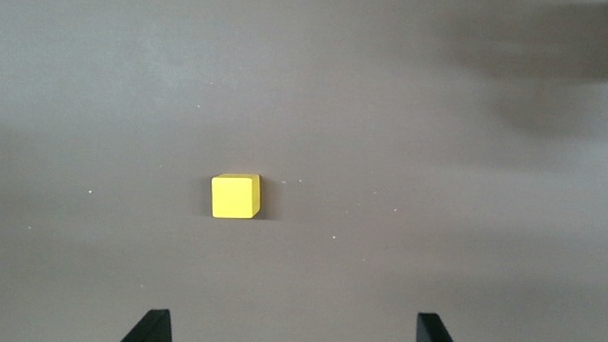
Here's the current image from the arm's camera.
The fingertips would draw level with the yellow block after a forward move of 346 mm.
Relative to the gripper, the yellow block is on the left.
